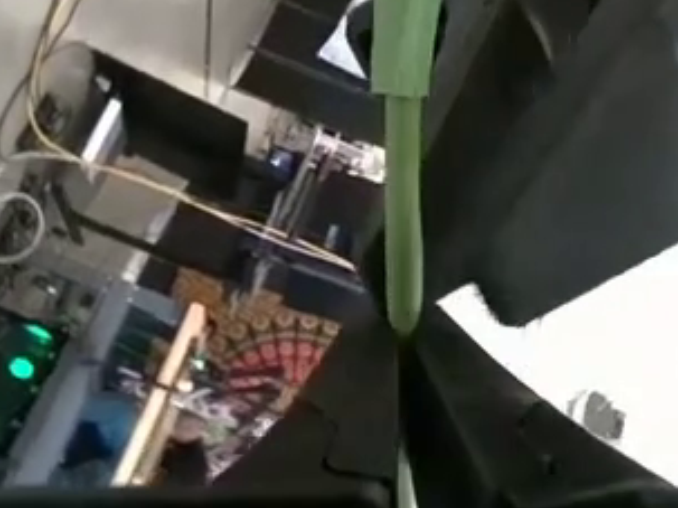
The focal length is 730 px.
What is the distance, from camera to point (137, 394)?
302.5 cm

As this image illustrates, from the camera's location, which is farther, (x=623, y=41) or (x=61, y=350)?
(x=61, y=350)

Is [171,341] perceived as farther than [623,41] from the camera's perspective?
Yes

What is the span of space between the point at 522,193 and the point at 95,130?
3255 mm

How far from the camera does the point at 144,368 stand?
120.30 inches

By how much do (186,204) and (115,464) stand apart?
1136 millimetres

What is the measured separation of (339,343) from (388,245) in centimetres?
1.6

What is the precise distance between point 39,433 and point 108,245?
1.05 m

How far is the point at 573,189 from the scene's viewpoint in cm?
10.2

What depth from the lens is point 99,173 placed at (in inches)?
130.70

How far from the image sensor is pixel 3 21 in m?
2.33

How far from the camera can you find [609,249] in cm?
10.7

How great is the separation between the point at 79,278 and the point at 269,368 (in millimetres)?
942

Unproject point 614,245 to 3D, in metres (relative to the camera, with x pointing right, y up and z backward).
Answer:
(0.041, 0.001, -0.107)

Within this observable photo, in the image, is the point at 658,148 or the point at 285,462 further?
the point at 658,148

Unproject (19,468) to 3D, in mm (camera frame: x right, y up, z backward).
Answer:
(-1149, -769, -2608)

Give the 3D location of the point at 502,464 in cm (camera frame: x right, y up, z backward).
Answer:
(1.4, -1.8, -6.3)

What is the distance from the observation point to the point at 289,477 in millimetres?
60

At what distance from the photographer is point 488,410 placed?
72 mm

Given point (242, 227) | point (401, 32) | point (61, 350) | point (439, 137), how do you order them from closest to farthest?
point (401, 32)
point (439, 137)
point (61, 350)
point (242, 227)

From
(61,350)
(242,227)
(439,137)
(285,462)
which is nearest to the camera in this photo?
(285,462)

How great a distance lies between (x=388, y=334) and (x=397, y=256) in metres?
0.01

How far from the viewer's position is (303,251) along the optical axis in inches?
123.66
